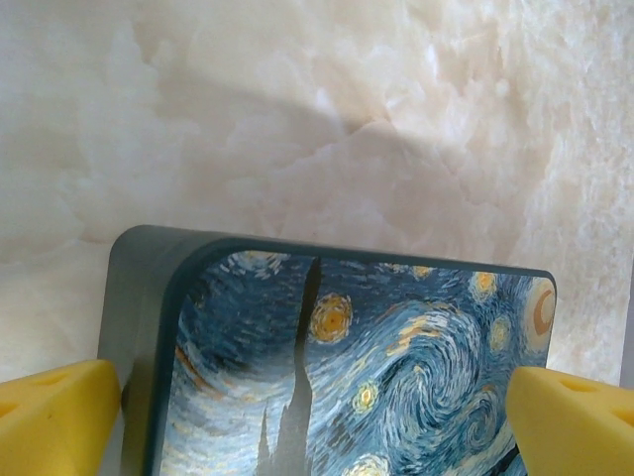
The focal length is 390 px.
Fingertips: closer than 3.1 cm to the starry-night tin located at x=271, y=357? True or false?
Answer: True
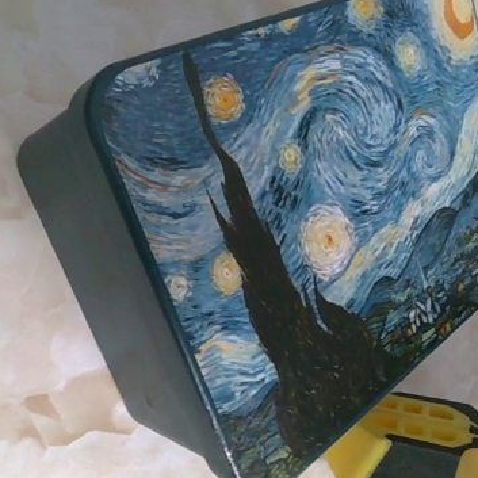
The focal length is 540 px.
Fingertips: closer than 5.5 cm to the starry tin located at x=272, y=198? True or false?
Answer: False
